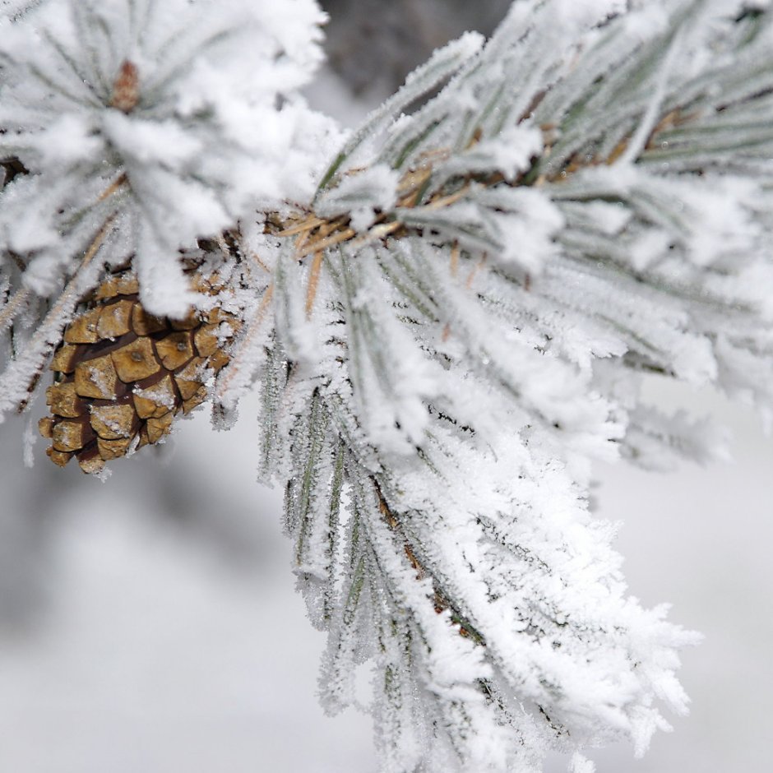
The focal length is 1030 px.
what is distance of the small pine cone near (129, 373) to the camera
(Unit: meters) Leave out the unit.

0.188

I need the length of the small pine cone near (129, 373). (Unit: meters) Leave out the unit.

0.044

